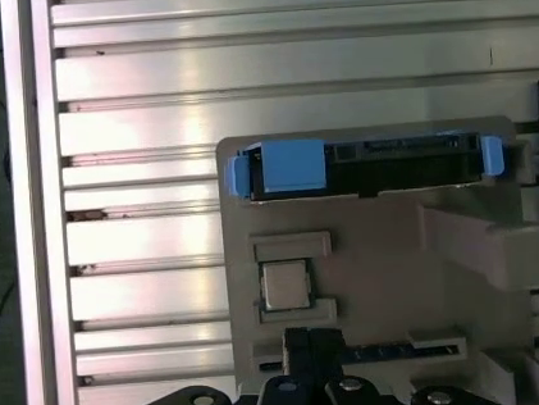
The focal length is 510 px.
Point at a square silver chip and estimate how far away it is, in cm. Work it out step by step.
Position in the image: (283, 286)
Edges: (284, 260), (288, 310)
Apparent size = √((288 - 284)² + (310 - 260)²) = 50 px
Real size ≈ 3.4 cm
Depth = focal length × real size / apparent size = 510 × 3.4 / 50 = 34.7 cm
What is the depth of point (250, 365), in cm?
35.7
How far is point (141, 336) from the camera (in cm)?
36.9
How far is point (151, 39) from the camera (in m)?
0.375
